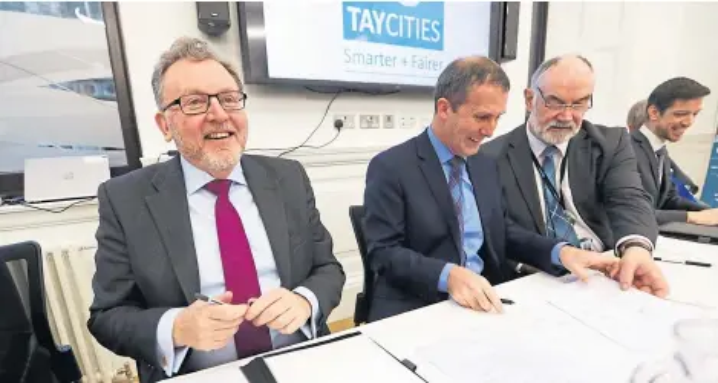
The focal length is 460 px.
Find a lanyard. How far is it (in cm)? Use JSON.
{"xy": [548, 181], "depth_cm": 115.0}
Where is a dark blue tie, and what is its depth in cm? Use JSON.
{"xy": [553, 204], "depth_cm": 114.0}
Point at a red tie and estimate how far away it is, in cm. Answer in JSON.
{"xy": [238, 268], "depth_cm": 78.9}
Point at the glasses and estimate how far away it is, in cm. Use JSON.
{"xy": [204, 101], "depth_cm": 79.5}
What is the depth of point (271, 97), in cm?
163.2
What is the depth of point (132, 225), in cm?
76.8
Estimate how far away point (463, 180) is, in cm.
104.8
